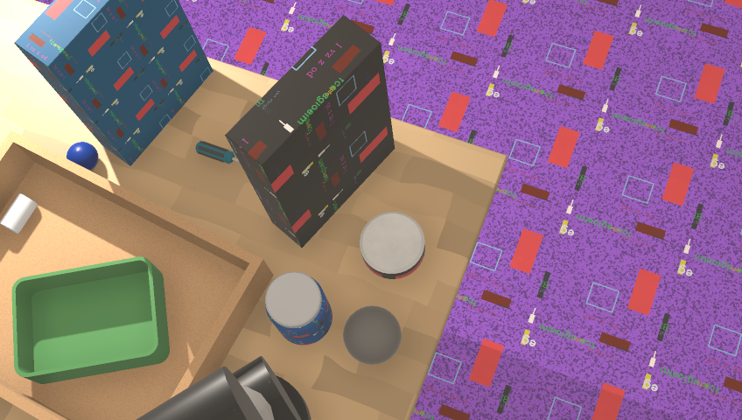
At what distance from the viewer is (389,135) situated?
4.150ft

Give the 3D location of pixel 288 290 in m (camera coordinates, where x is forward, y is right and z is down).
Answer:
(1.152, -0.100, 0.097)

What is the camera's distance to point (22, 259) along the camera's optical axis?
130.3 cm

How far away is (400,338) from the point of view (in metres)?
1.186

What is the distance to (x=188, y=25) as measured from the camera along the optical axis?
1256 millimetres

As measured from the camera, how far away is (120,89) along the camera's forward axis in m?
1.208

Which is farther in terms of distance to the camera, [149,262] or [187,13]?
[187,13]

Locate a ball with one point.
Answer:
(83,155)

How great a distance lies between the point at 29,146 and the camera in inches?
50.36

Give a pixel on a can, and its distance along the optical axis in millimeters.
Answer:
(392,245), 1236 millimeters

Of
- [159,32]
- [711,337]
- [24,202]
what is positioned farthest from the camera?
[711,337]

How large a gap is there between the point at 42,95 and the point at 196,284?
38.1 centimetres

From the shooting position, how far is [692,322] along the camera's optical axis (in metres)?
1.999

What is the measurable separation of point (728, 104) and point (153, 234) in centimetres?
142.4

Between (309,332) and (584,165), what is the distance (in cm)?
113.5

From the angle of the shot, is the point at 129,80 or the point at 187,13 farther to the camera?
the point at 187,13

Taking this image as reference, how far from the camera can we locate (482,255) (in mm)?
2083

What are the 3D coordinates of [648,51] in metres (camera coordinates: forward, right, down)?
(2.216, 0.646, -0.369)

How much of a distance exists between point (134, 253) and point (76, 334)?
130 millimetres
